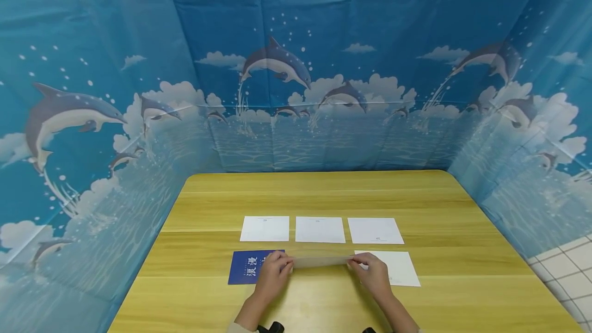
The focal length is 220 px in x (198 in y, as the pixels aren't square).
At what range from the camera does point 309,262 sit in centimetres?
56.9

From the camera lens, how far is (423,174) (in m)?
0.85

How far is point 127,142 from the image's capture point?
0.52 metres

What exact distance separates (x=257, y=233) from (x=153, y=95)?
52.0 centimetres

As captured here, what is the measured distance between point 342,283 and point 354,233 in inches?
6.46

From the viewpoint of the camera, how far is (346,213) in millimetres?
710

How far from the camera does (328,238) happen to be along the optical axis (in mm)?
638

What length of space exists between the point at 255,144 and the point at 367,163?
444 mm

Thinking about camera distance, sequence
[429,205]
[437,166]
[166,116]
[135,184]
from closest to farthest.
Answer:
[135,184] < [166,116] < [429,205] < [437,166]

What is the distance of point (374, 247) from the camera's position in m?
0.61

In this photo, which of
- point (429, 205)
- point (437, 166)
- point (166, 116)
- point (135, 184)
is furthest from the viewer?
point (437, 166)

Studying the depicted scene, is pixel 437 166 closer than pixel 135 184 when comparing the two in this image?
No

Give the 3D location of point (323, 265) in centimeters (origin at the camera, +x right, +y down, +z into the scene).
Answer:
(9.1, 28.1, 56.2)

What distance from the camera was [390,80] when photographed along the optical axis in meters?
0.62

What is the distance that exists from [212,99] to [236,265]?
1.728ft

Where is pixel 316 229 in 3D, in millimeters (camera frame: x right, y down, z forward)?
(85, 212, 665)

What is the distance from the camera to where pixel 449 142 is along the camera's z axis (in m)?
0.78

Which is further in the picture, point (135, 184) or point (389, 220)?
point (389, 220)

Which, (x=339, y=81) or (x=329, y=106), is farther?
(x=329, y=106)

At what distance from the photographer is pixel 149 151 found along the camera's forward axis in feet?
1.99

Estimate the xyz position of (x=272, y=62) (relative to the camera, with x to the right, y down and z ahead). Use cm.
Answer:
(-4.1, -30.4, 57.9)

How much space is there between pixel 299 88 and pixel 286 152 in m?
0.27

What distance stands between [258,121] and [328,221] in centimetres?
41.4
